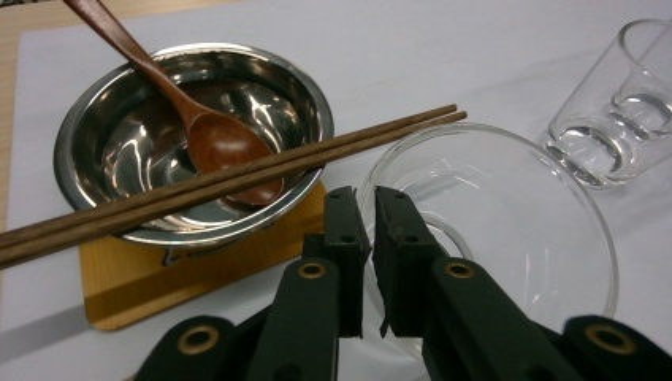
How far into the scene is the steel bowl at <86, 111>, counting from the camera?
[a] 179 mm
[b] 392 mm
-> a
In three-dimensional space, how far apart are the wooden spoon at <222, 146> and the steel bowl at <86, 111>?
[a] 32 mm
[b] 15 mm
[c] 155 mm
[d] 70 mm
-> d
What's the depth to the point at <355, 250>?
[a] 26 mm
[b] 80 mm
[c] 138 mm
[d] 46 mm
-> b
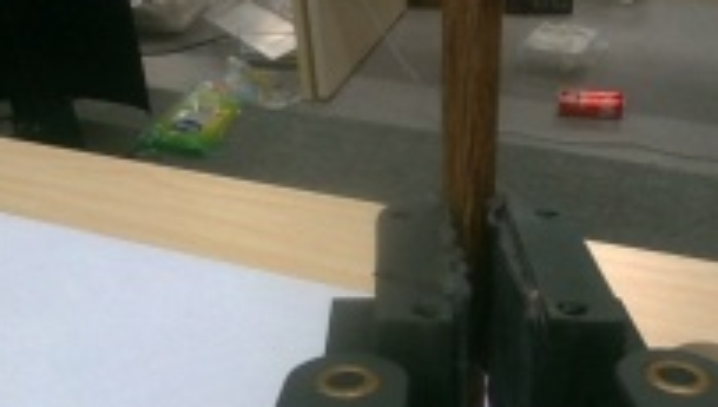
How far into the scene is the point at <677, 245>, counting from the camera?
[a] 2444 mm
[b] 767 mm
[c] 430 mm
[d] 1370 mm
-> d
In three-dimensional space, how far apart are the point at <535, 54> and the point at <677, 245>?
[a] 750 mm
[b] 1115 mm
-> a
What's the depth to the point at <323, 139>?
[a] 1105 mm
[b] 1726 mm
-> b
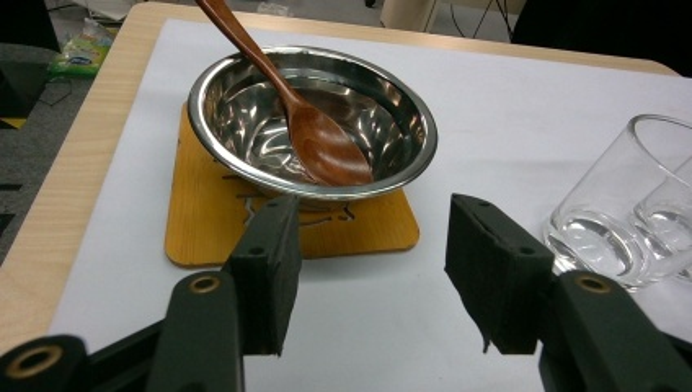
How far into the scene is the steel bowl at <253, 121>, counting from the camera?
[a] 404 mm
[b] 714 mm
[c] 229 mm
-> c
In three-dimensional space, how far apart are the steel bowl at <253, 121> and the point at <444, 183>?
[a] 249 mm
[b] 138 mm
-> b
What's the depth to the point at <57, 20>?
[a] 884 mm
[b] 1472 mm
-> b
